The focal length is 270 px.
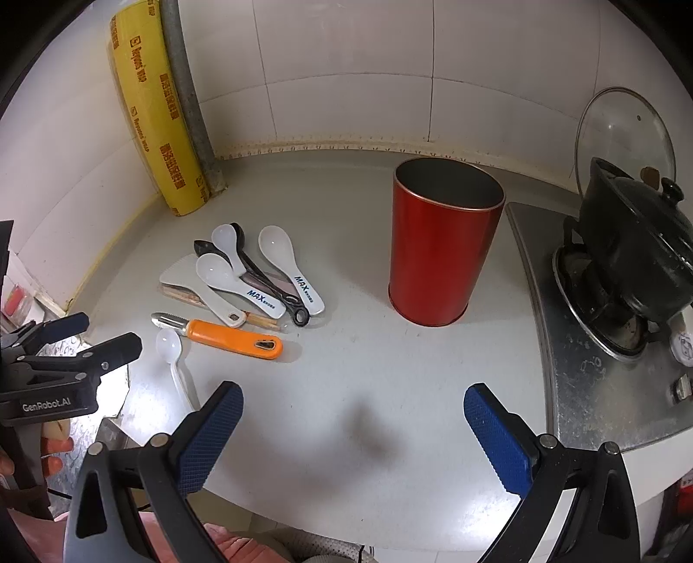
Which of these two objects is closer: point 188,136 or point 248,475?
point 248,475

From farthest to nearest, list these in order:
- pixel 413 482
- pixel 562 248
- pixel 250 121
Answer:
pixel 250 121
pixel 562 248
pixel 413 482

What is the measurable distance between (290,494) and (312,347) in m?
0.133

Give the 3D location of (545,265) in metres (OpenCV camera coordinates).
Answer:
(0.254, -0.048, 0.270)

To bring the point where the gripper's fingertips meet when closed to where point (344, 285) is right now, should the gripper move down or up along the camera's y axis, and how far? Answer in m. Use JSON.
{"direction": "up", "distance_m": 0.055}

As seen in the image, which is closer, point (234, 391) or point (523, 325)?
point (234, 391)

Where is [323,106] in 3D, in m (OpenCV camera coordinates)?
(-0.043, -0.343, 0.370)

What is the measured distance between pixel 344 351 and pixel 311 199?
0.260m

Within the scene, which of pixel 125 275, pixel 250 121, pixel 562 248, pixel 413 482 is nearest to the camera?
pixel 413 482

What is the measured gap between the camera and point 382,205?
36.8cm

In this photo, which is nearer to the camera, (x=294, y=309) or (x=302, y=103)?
(x=294, y=309)

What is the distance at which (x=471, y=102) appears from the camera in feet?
0.989

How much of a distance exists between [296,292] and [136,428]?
0.773 feet

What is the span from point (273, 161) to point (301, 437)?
1.606 feet

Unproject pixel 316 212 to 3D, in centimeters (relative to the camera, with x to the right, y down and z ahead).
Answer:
(-4.5, -13.0, 36.7)

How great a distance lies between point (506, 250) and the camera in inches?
11.94

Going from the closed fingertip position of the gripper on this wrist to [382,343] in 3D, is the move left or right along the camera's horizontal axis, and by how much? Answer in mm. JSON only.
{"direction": "right", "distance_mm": 30}

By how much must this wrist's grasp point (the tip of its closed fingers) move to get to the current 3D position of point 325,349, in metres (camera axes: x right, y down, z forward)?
(-0.022, 0.005, 0.111)

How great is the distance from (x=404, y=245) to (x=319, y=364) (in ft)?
0.407

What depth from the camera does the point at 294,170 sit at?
0.462 metres

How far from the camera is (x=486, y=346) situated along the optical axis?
22.7 centimetres

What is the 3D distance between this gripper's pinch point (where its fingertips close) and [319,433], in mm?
97

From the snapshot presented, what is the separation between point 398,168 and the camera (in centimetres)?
17.7

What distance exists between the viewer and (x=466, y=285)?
0.206 metres

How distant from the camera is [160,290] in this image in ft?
0.994

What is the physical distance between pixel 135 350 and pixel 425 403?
219mm

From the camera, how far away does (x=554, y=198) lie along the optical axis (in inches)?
14.23
